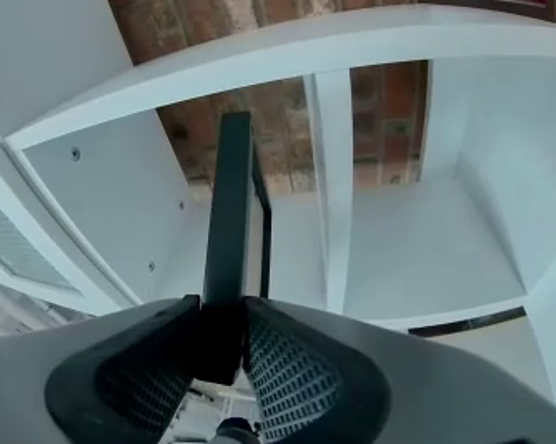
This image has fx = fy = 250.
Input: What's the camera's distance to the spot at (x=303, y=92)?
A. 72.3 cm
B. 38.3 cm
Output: B. 38.3 cm
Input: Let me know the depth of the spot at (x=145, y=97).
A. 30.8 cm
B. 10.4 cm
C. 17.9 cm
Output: B. 10.4 cm
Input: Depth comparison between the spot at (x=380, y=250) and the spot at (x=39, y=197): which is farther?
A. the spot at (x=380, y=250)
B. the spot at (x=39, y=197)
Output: A. the spot at (x=380, y=250)
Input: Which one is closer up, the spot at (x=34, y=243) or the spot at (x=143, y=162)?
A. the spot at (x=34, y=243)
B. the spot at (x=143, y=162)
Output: A. the spot at (x=34, y=243)
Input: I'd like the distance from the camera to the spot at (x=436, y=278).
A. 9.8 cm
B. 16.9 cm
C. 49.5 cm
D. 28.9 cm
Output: D. 28.9 cm
